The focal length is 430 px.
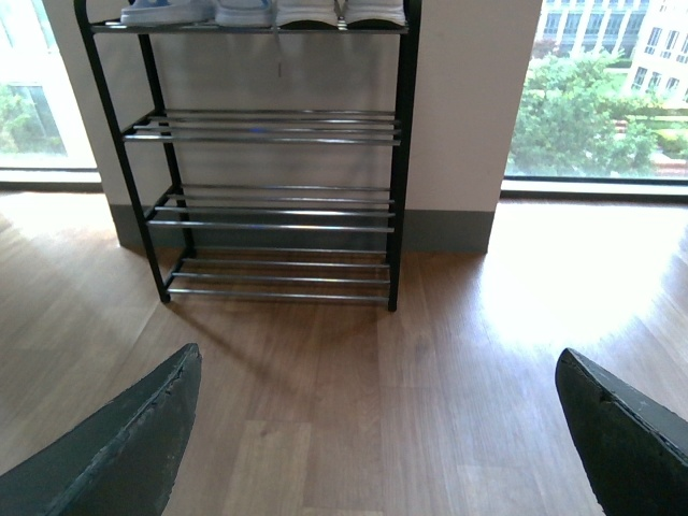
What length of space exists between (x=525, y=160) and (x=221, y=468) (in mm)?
1152

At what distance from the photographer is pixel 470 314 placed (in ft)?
2.907

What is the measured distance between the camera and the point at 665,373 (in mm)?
746

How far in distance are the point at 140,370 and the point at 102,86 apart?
48.1 centimetres

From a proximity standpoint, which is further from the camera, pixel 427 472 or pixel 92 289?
pixel 92 289

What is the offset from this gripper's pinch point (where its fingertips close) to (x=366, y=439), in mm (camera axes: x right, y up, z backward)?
(25, -244, -546)

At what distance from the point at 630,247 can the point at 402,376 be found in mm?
781

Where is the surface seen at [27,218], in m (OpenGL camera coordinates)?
(-0.935, 0.131, -1.251)

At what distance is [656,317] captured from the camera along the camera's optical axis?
2.869 feet

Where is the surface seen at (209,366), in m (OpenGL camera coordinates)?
(-0.242, -0.184, -0.765)

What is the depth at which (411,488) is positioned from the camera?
58.3 cm

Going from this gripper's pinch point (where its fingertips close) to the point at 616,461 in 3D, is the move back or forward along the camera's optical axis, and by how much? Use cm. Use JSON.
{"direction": "back", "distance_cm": 2.1}

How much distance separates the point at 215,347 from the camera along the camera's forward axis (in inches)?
31.64

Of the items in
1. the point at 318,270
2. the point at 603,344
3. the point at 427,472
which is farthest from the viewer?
the point at 318,270

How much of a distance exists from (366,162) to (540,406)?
626 mm

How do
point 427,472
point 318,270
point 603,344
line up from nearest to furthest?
point 427,472
point 603,344
point 318,270

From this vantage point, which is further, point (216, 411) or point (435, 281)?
point (435, 281)

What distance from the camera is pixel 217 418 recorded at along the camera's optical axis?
26.56 inches

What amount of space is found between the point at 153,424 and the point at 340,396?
0.664 m

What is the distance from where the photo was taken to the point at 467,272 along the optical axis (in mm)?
1022

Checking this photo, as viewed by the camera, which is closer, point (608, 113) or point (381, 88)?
point (381, 88)

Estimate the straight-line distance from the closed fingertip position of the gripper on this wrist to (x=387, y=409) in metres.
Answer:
0.631

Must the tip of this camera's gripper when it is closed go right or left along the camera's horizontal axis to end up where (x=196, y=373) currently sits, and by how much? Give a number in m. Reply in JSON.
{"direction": "left", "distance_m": 0.041}

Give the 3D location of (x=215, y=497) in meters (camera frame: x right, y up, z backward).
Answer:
(-0.175, -0.317, -0.575)

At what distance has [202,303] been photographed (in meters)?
0.915

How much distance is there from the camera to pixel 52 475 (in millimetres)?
60

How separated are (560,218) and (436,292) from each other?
0.568m
